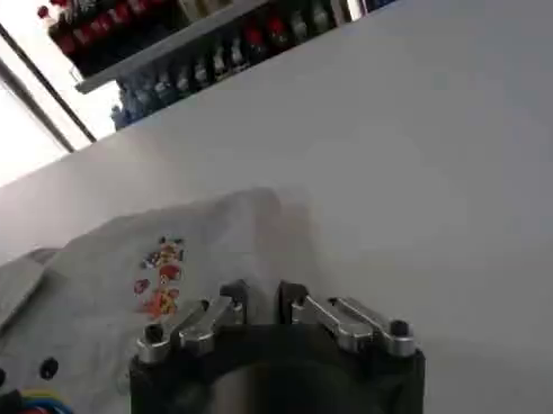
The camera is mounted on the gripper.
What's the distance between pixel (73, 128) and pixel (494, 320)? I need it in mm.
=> Approx. 2341mm
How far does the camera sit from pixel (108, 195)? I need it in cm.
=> Approx. 42.2cm
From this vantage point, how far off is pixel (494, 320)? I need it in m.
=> Approx. 0.177m
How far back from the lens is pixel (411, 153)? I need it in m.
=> Approx. 0.277m
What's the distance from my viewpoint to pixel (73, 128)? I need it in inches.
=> Approx. 81.8in
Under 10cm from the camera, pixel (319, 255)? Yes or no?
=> No
